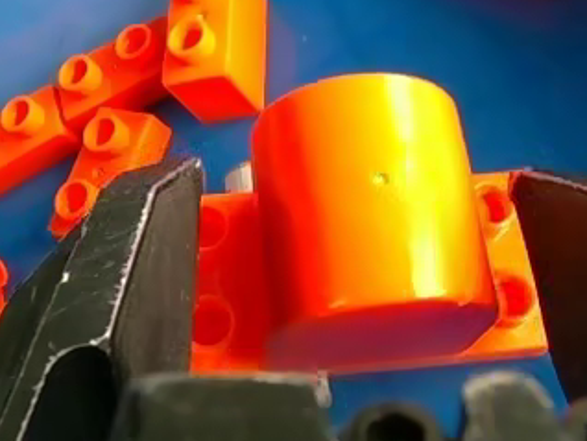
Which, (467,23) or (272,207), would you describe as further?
(467,23)

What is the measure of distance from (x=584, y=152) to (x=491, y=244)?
0.095ft

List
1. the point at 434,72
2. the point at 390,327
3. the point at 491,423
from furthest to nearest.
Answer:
the point at 434,72 > the point at 390,327 > the point at 491,423

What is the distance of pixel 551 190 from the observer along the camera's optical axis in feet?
0.314

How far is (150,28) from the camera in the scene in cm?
15.4

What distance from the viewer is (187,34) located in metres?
0.143

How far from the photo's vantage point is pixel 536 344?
105 mm

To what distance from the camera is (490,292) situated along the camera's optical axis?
8.9cm

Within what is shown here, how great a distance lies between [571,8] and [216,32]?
0.069m

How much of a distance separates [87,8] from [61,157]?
0.034m

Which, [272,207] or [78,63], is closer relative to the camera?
[272,207]

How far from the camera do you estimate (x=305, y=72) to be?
0.152 metres

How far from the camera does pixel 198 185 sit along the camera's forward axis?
10.8 cm

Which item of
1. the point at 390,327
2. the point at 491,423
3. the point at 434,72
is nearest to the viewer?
the point at 491,423

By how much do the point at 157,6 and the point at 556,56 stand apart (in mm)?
89

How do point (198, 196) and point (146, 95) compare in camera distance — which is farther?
point (146, 95)

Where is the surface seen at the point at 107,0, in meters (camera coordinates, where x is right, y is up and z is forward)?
(-0.041, 0.049, 0.160)

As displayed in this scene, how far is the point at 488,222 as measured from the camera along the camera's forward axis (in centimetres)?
11.5

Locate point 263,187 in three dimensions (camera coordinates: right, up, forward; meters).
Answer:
(-0.004, 0.004, 0.096)

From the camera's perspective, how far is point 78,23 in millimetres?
162

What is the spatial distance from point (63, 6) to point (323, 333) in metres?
0.105

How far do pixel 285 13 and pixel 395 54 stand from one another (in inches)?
1.15

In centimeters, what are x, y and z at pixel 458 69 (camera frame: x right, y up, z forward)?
(3.2, 3.0, 14.1)
